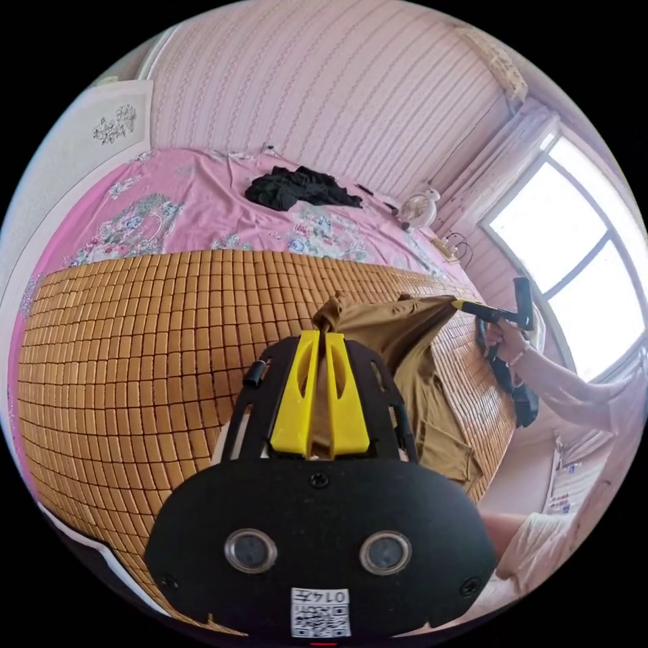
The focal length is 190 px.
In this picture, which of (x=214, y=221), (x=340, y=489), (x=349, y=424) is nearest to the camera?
(x=340, y=489)

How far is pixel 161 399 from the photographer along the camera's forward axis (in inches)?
9.36

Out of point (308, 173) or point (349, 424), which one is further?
point (308, 173)

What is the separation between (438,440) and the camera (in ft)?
1.365

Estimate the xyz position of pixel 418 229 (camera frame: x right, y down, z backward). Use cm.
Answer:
(75.7, -83.1, -132.4)

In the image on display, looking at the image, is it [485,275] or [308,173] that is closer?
[308,173]

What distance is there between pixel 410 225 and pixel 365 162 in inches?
35.84

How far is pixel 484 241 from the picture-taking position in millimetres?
1572

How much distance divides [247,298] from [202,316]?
0.109 metres

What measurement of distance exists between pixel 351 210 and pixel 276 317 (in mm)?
840

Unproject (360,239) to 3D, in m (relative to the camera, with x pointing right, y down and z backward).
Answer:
(0.150, -0.403, -0.769)

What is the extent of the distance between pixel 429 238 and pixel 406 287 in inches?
39.35

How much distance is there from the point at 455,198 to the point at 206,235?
2.555 metres

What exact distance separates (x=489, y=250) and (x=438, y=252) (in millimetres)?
1058

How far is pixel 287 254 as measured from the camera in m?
0.528

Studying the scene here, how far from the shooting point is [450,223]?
175.0 cm

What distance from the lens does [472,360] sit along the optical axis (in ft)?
2.306

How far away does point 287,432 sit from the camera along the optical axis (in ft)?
0.209

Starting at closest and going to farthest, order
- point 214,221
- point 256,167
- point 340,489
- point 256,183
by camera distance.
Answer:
point 340,489 < point 214,221 < point 256,183 < point 256,167

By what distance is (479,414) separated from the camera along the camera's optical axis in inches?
21.82

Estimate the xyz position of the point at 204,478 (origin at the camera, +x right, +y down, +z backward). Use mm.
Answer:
(-39, 47, -42)

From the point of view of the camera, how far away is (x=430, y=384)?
19.69 inches

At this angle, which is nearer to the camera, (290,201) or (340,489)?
(340,489)
